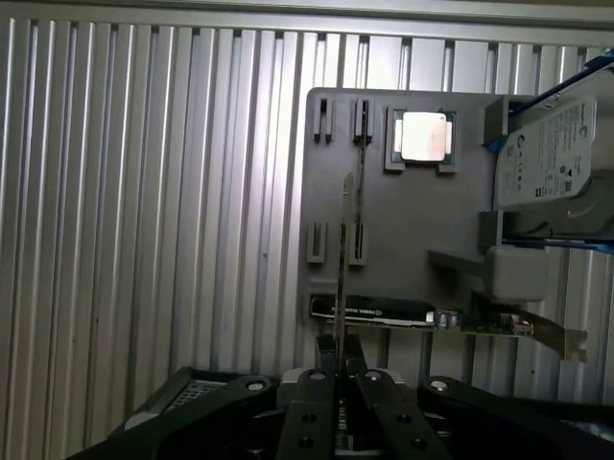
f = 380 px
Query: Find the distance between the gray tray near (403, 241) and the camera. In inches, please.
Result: Around 13.4 inches.
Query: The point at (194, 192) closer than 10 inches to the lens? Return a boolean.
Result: false
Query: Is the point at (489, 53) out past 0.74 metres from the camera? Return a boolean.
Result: false
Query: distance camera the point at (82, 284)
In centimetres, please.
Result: 35.9 centimetres, roughly.
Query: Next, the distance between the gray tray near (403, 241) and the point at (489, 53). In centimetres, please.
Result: Straight line: 19.4 centimetres.
